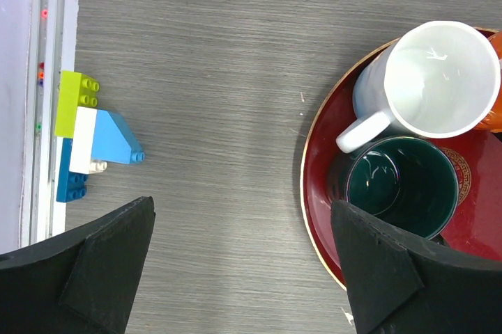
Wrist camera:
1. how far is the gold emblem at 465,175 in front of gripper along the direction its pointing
About 4.6 in, forward only.
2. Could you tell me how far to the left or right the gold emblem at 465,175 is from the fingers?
It's 9.3 in right.
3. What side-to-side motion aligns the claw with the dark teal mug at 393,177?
Should be 6.0 in right.
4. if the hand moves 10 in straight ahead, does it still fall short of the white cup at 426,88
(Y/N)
N
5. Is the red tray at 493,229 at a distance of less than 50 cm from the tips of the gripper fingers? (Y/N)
Y
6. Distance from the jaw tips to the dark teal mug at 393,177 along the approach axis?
About 4.3 in along the axis.
